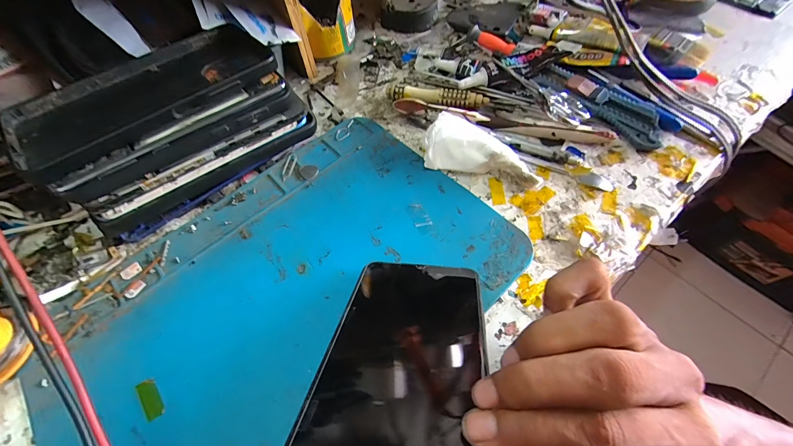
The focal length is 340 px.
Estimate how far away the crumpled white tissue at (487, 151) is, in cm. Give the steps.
Opposite edges: (423, 157), (542, 180)
Real span ≈ 9.6 cm
Apparent span = √((542 - 423)² + (180 - 157)²) = 121 px
Depth = focal length × real span / apparent span = 340 × 9.6 / 121 = 27.0 cm
